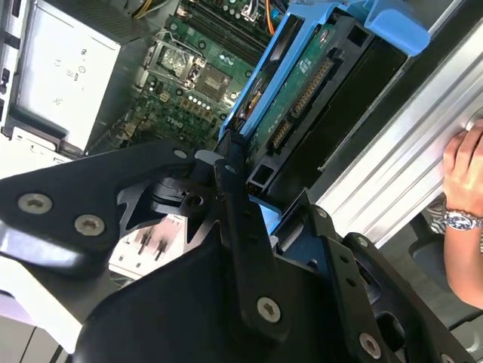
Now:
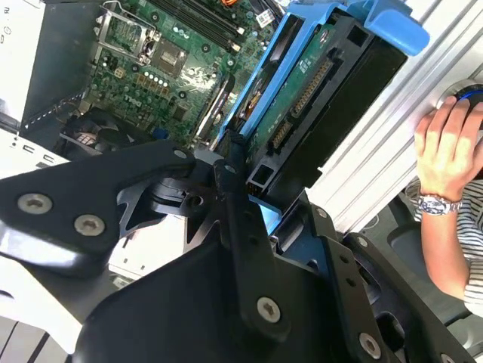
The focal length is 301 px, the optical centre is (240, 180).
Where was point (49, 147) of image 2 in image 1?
hidden
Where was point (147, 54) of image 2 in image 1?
[192, 79]
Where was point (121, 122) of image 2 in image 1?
hidden
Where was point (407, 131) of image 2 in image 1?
[436, 150]
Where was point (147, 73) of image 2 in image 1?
[191, 97]
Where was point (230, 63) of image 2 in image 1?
hidden
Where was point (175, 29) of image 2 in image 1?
[221, 57]
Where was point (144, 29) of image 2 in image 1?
[191, 56]
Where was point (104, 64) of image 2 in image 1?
[150, 89]
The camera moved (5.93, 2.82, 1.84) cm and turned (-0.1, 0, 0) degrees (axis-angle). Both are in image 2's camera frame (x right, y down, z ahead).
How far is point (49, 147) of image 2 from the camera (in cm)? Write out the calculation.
Same point in image 1: hidden, so can't triangulate
Depth by eye ~ 32.8 cm
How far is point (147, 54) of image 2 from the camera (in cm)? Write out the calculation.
Same point in image 1: (192, 79)
Lens distortion: small
Without the rotation = (192, 79) rotated by (0.1, 0, 0) degrees = (192, 78)
Shift in x = 192 - 147 = 45 px
Pixels from centre = 192 - 240 = -48 px
Depth = (focal length * move right - pixels from centre * move ahead) / shift = (301 * 5.93 - (-48) * 1.84) / 45 = (1784.93 - (-88.32)) / 45 = 1873.25 / 45 = 41.6 cm
